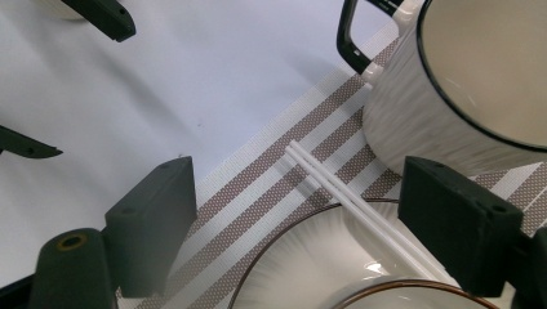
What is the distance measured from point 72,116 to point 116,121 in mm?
37

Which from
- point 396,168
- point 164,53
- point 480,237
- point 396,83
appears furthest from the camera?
point 164,53

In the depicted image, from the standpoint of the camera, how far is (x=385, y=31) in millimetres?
226

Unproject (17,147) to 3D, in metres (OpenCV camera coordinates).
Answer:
(-0.111, -0.003, 0.121)

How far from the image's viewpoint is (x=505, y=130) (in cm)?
16.9

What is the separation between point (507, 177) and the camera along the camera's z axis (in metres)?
0.193

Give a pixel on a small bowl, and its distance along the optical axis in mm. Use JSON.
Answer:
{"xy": [413, 296], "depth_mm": 117}

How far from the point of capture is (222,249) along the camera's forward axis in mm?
191

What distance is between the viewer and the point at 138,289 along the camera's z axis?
0.219 feet

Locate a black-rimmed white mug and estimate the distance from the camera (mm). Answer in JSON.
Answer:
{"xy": [463, 83], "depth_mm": 196}

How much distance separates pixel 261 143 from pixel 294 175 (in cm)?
3.4

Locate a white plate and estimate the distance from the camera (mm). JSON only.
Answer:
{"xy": [297, 271], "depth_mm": 175}

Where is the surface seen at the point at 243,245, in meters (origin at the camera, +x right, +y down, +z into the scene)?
(-0.020, 0.062, 0.190)

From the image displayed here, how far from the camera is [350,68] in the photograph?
0.721 feet

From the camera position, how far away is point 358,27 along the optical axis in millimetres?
229

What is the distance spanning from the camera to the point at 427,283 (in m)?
0.112

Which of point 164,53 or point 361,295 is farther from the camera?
point 164,53

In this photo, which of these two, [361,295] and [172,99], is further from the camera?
[172,99]

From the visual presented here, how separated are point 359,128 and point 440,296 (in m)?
0.122

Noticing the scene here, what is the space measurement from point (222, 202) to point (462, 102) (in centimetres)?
18.7
